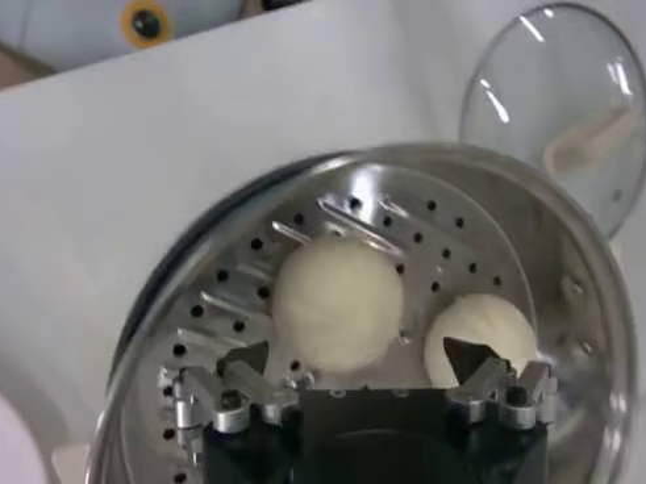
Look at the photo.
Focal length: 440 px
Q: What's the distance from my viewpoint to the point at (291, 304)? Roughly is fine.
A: 23 centimeters
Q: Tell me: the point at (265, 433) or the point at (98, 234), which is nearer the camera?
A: the point at (265, 433)
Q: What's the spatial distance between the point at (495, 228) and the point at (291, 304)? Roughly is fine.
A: 16 centimeters
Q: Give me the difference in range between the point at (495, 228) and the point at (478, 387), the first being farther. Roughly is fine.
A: 14 centimeters
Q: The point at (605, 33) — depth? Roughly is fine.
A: 50 centimeters
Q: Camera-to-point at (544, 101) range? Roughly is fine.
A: 48 centimeters
